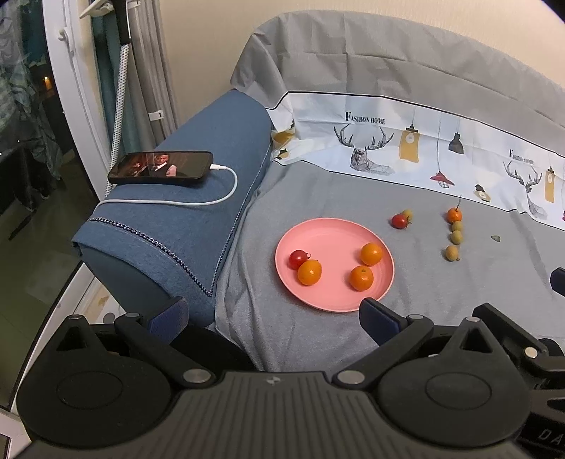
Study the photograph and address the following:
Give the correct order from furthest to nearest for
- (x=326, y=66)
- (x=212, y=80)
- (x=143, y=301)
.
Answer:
1. (x=212, y=80)
2. (x=326, y=66)
3. (x=143, y=301)

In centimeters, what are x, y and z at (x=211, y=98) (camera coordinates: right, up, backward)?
(-26.3, 56.3, -94.6)

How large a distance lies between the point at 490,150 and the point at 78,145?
149.4 cm

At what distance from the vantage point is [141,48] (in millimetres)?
560

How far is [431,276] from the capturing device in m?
0.407

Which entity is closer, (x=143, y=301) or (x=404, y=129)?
(x=143, y=301)

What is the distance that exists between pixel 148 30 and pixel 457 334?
3.633 ft

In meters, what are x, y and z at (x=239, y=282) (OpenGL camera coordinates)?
(-0.054, -0.070, -0.392)

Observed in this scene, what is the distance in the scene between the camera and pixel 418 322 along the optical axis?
8.8 centimetres

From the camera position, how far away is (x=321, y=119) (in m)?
0.718

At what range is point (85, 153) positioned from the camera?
0.822m

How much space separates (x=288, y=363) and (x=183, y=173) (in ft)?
0.971

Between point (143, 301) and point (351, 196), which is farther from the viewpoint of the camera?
point (351, 196)

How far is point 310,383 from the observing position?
2.28 inches

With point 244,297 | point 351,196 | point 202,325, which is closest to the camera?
point 202,325

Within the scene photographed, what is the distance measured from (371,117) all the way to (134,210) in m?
0.668

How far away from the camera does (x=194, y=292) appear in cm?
30.9

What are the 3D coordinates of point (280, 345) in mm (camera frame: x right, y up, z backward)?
(6, -149, -335)

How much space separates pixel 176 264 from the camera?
0.288 meters

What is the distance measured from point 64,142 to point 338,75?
62.47 inches

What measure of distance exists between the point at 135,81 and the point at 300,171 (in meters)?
0.616

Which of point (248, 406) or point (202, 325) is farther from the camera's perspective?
point (202, 325)

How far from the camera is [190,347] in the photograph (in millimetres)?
311
